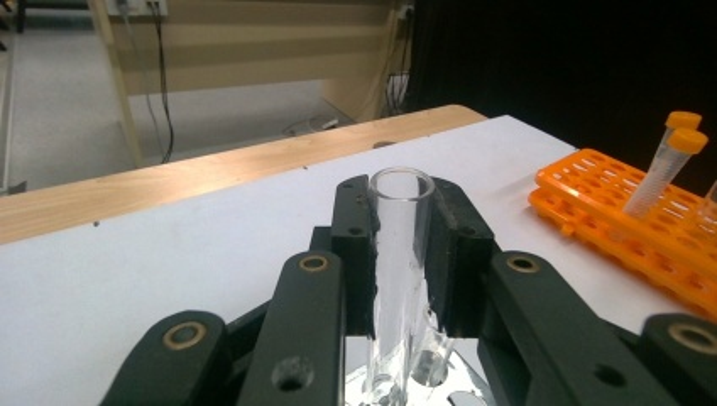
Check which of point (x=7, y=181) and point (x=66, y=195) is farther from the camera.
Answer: point (x=7, y=181)
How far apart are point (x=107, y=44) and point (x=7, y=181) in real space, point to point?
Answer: around 67.4 centimetres
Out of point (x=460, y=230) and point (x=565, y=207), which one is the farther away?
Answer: point (x=565, y=207)
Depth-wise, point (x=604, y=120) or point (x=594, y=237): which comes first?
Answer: point (x=594, y=237)
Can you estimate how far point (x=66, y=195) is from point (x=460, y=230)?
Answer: around 41.4 centimetres
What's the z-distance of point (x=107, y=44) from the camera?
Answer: around 120.8 centimetres
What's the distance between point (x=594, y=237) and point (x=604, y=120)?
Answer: around 87.4 centimetres
